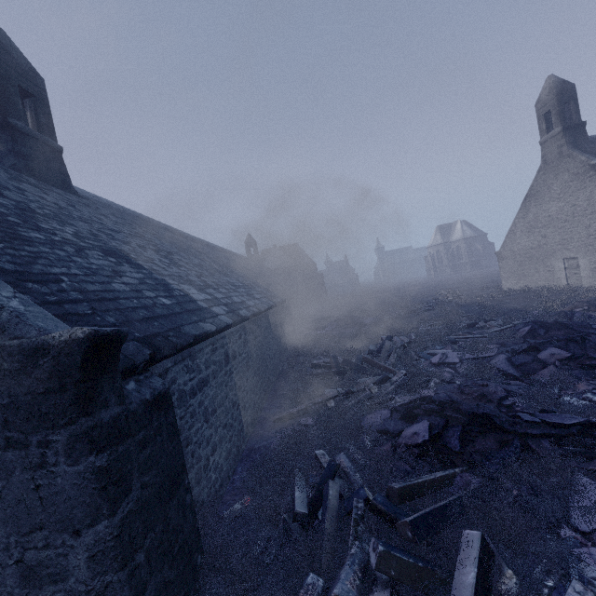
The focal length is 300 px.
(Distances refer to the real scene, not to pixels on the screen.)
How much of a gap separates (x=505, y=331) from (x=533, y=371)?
4.36 metres

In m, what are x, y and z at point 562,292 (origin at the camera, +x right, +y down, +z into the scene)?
(15.39, -0.30, 17.31)

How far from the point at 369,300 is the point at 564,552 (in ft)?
132

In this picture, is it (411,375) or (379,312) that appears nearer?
(411,375)

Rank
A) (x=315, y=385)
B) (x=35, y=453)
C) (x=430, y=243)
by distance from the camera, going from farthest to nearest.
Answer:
(x=430, y=243) > (x=315, y=385) > (x=35, y=453)

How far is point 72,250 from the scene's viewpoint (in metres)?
5.30

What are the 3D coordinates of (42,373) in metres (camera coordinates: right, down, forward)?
(-2.01, 0.60, 2.34)

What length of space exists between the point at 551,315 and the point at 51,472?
15.6 meters

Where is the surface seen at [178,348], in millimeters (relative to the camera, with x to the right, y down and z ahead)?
(-1736, 736, 4324)

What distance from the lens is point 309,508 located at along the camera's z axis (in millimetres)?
4207

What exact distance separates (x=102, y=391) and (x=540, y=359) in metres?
9.12

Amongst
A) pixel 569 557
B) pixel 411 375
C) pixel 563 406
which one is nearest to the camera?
pixel 569 557

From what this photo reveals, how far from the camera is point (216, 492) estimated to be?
501 cm

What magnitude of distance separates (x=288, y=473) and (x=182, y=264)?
289 inches

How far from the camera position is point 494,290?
2545 centimetres

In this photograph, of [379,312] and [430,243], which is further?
[430,243]

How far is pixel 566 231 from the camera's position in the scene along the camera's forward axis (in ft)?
60.9

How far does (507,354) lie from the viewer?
8141mm

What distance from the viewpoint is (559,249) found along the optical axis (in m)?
19.4

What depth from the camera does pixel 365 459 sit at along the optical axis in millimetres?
4922

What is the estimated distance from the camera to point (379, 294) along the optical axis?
49.9m

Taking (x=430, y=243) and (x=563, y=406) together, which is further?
(x=430, y=243)

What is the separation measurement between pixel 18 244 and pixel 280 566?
5507mm
